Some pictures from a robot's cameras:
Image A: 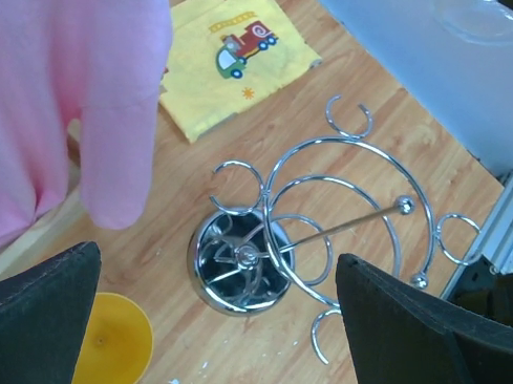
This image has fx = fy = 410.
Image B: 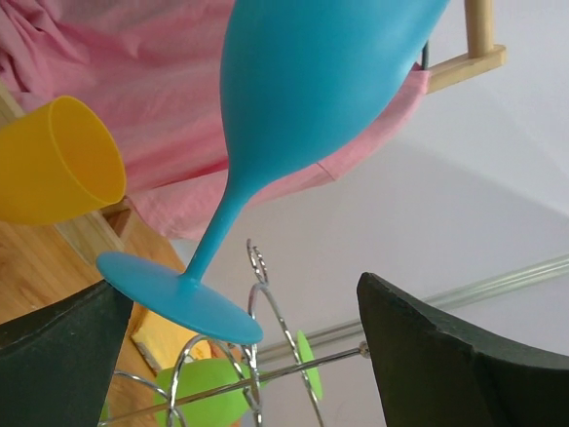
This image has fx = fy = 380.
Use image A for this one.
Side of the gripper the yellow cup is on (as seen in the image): left
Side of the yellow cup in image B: left.
